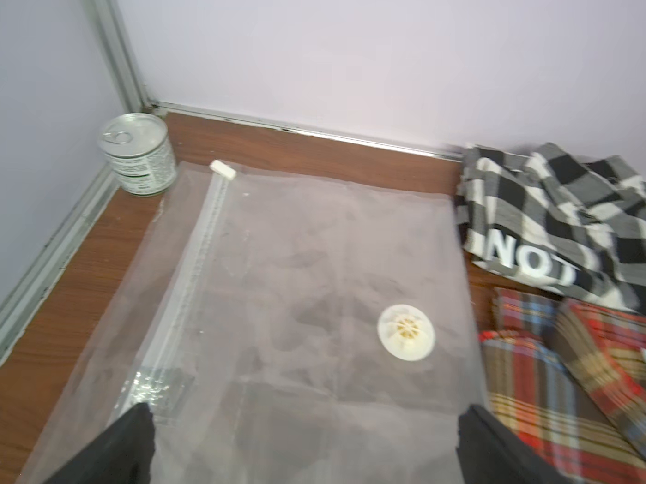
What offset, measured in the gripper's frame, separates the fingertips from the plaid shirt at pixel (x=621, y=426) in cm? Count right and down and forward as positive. (+26.4, +16.3, +9.7)
